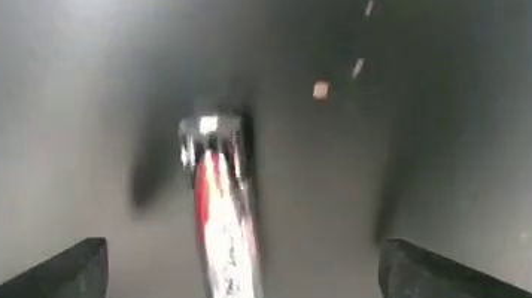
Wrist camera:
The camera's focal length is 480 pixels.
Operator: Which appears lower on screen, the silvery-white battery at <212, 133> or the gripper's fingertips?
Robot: the gripper's fingertips
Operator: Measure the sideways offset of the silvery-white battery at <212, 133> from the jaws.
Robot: left by 0.3 inches
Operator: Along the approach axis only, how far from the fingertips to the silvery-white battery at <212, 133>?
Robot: roughly 0.4 inches
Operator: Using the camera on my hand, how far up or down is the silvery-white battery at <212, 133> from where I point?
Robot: up by 1.1 inches
